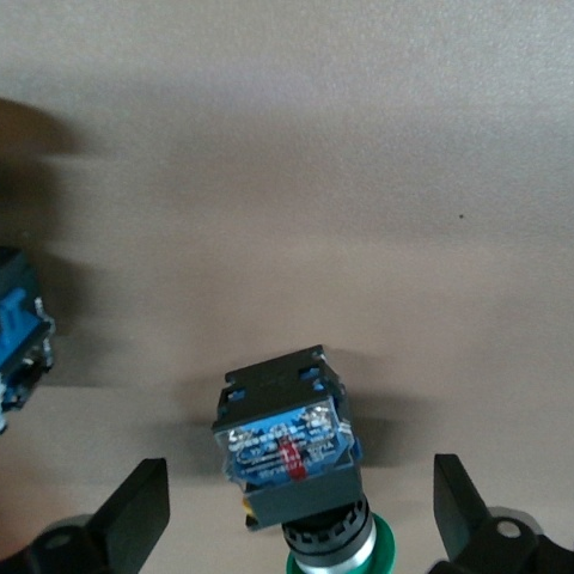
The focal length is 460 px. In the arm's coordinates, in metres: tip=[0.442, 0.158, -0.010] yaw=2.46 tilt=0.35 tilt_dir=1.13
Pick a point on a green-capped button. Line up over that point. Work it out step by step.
Green-capped button: at (294, 449)
Where the gripper would land: (303, 467)
Error right in the picture ≈ -0.002 m
Error up in the picture ≈ 0.033 m
Picture right, in the arm's axes = (cos(yaw), sin(yaw)) = (cos(2.46), sin(2.46)) = (-0.777, 0.630)
Picture up, in the arm's axes = (-sin(yaw), cos(yaw)) = (-0.630, -0.777)
Move = error right × picture right + error up × picture up = -0.002 × (-0.777, 0.630) + 0.033 × (-0.630, -0.777) = (-0.019, -0.027) m
Goal = tip + move = (0.442, 0.158) + (-0.019, -0.027) = (0.423, 0.131) m
Distance to move = √((-0.019)² + (-0.027)²) = 0.033 m
Lined up before the move (within 0.02 m)? 0.033 ≥ 0.02, so no
